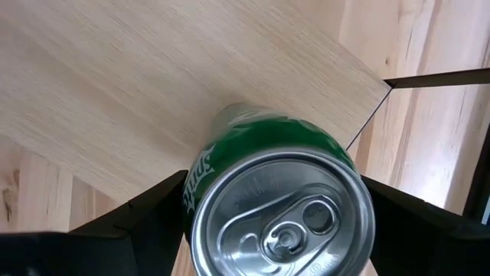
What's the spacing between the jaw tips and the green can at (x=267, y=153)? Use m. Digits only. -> 0.046
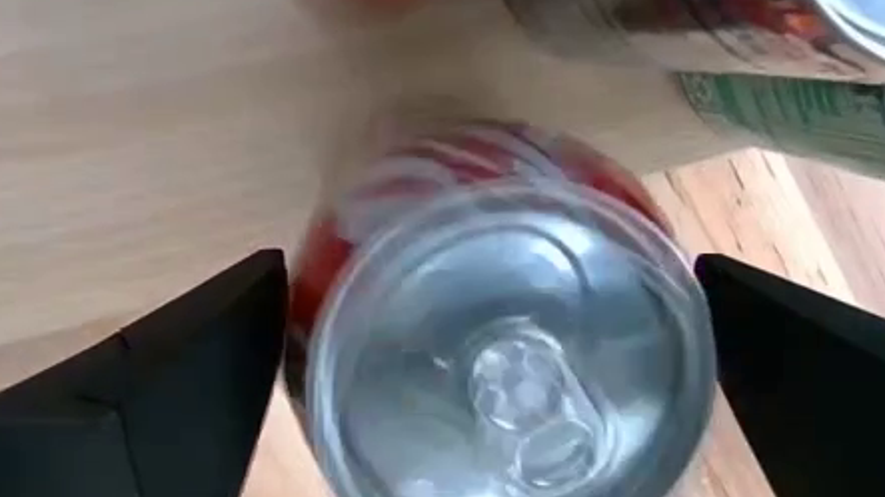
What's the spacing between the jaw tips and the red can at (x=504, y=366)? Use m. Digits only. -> 0.027
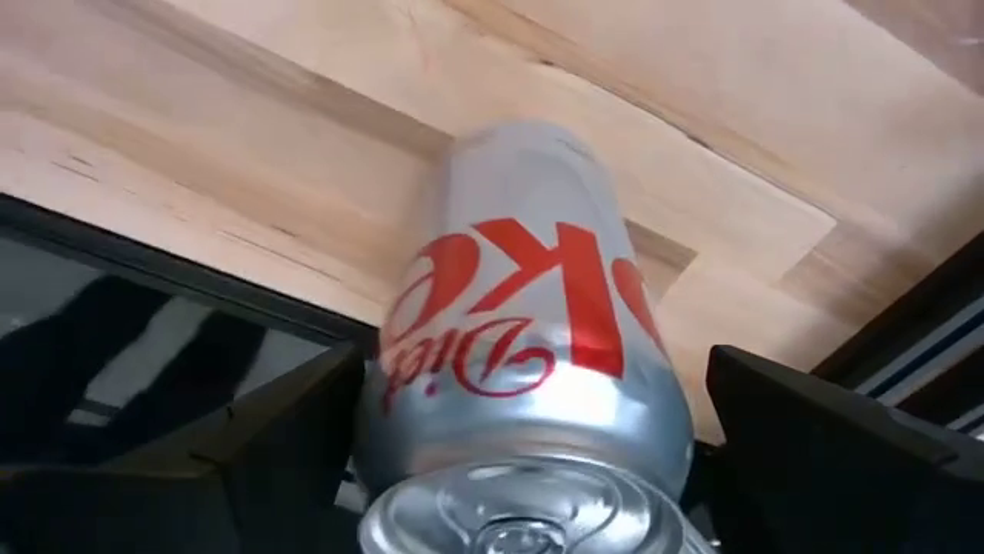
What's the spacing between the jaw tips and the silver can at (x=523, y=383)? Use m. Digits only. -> 0.032
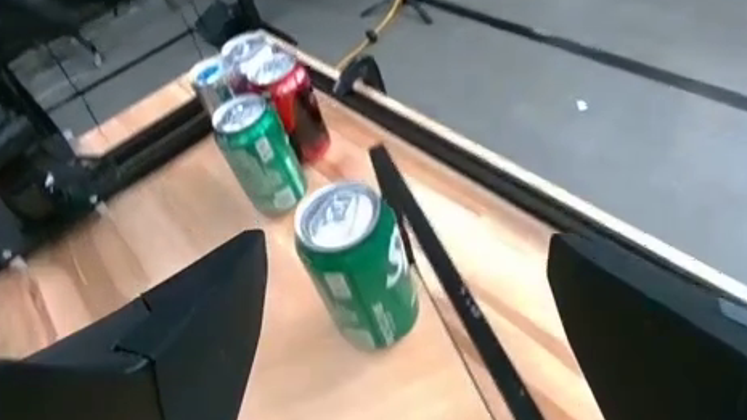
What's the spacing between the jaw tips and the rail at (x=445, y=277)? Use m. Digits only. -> 0.152
